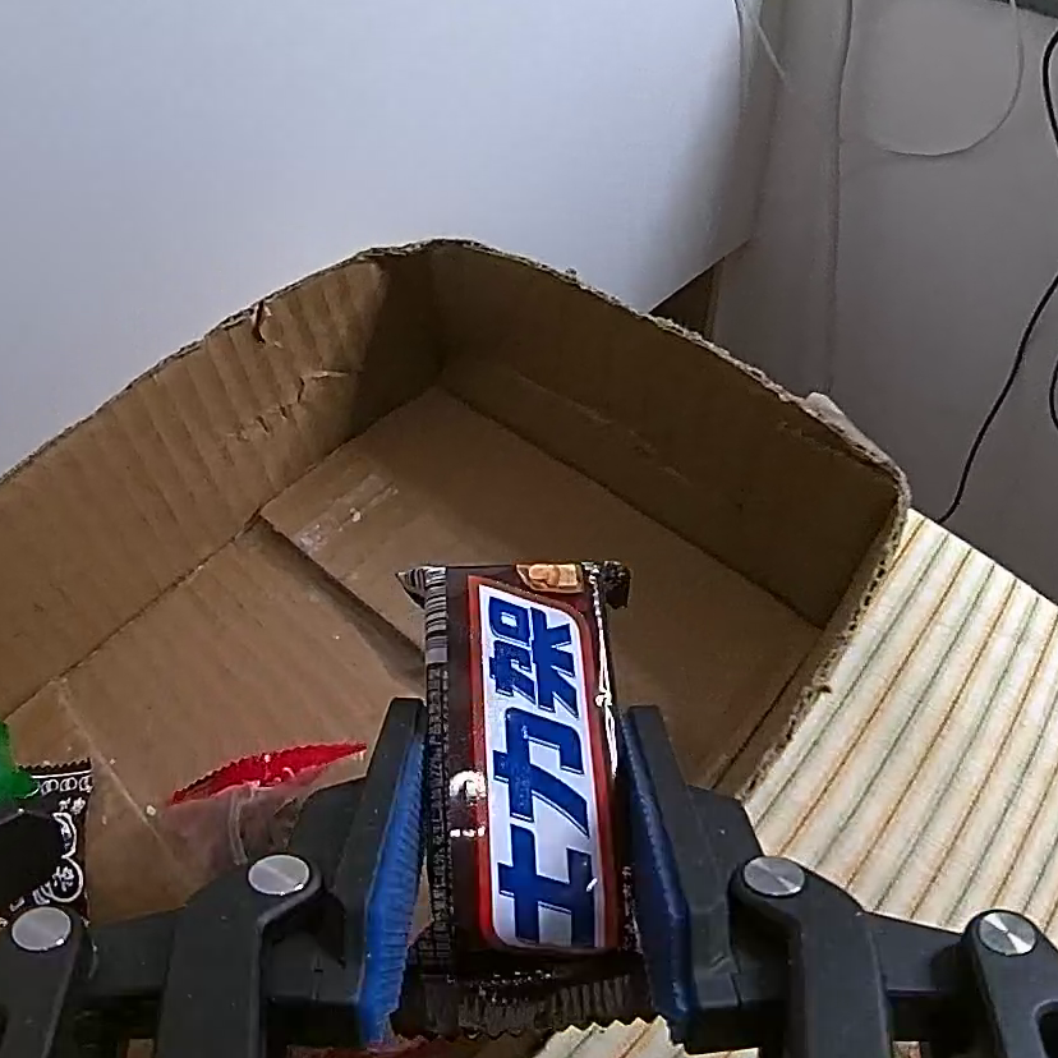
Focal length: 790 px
(1) Next: the cardboard box or the striped cloth seen at (989, 755), which is closer to the camera?
Solution: the striped cloth
(2) In the actual world, the striped cloth seen at (989, 755) is how far from the cardboard box seen at (173, 593)? A rough figure will do. Don't use digits.
Solution: twenty-four centimetres
(3) Across, is the blue-and-white label bigger than 4 centimetres? Yes or no?
Solution: no
